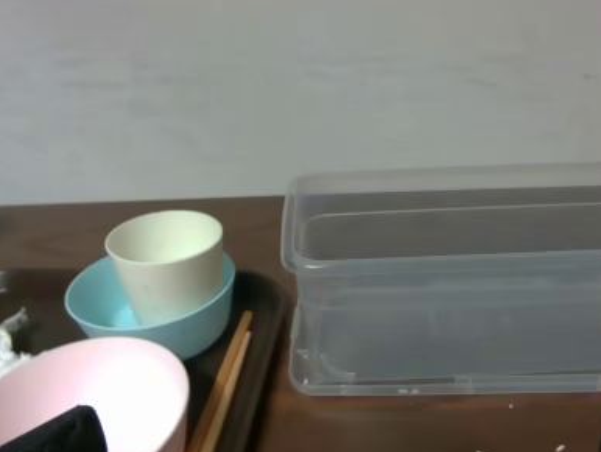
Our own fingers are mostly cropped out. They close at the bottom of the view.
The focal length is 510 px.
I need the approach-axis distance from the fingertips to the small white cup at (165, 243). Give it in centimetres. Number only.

27.0

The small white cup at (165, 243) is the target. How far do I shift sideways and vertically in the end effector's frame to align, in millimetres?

left: 131, then down: 69

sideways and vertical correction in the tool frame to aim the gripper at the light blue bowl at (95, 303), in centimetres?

left: 18.1, then down: 10.7

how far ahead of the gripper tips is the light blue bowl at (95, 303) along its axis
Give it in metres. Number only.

0.248

